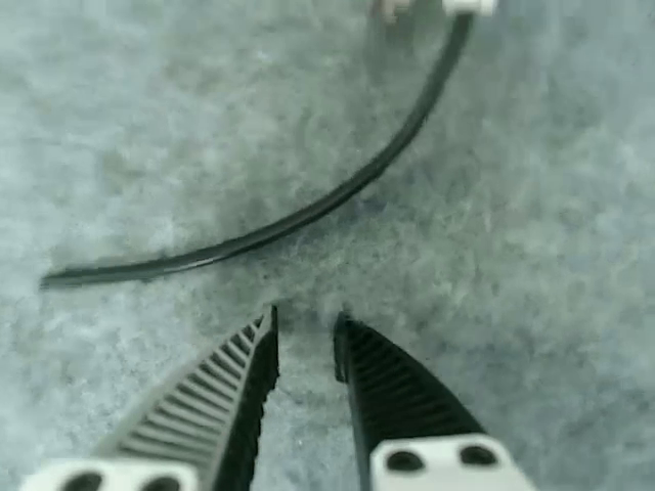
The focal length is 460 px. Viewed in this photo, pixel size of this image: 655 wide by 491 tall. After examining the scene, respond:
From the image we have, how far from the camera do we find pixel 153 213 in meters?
0.10

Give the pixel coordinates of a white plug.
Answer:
(467, 7)

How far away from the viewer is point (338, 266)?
103mm

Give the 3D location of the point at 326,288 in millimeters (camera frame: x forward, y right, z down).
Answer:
(104, 2, 11)

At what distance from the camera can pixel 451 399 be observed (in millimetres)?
88

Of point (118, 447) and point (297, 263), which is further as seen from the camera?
point (297, 263)

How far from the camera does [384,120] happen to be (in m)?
0.10

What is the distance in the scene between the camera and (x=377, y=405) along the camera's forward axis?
0.289ft

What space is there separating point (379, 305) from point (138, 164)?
0.06 meters

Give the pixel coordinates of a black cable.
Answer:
[297,218]

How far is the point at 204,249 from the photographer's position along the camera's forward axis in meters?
0.10

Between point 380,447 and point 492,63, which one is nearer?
point 380,447

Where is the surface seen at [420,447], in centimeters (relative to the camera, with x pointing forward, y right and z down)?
(7.4, 1.6, 3.3)

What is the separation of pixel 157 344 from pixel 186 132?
1.89 inches

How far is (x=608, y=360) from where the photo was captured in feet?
0.36

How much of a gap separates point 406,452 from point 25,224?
0.09 meters

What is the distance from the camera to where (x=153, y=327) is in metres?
0.11

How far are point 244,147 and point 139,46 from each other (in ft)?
0.09
